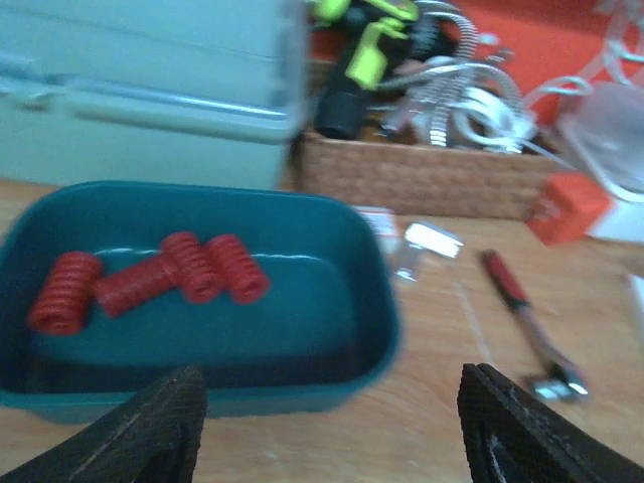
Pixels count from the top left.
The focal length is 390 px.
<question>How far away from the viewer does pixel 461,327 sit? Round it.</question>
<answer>34 centimetres</answer>
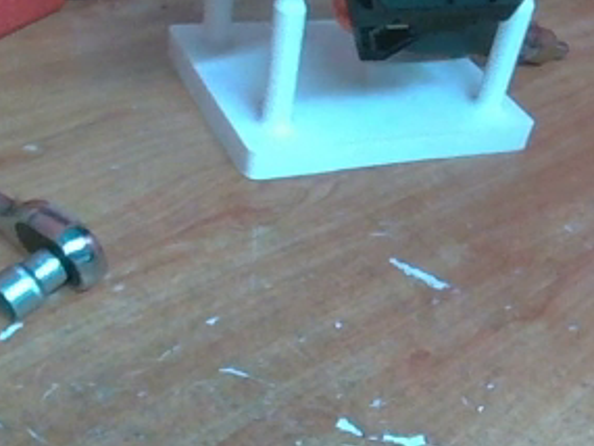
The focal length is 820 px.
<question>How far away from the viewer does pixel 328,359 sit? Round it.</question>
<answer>29 centimetres</answer>
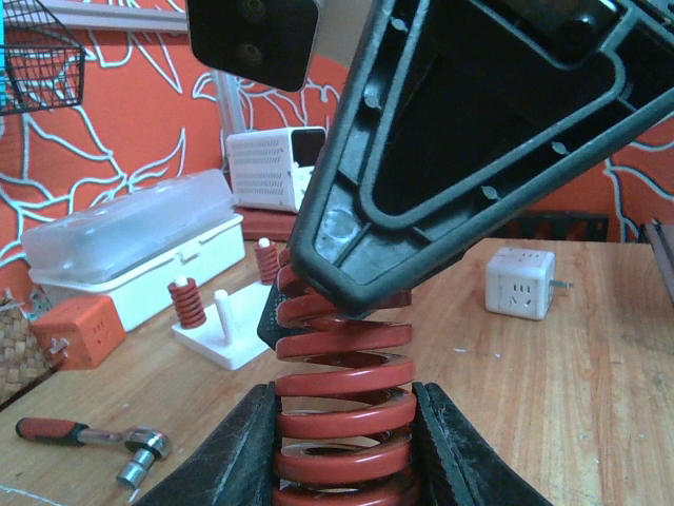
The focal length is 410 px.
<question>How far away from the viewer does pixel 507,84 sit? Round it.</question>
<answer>9 centimetres</answer>
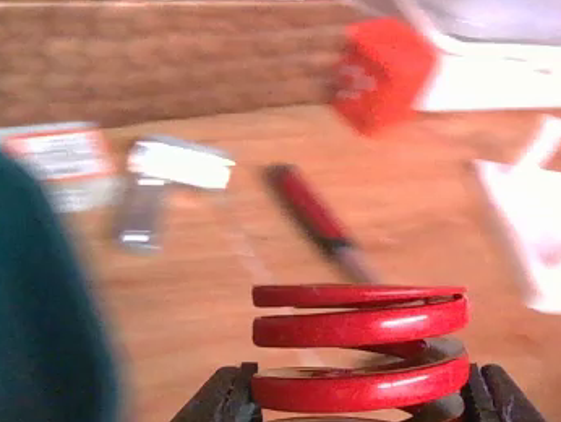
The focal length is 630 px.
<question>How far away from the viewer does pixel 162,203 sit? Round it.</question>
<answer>35 centimetres</answer>
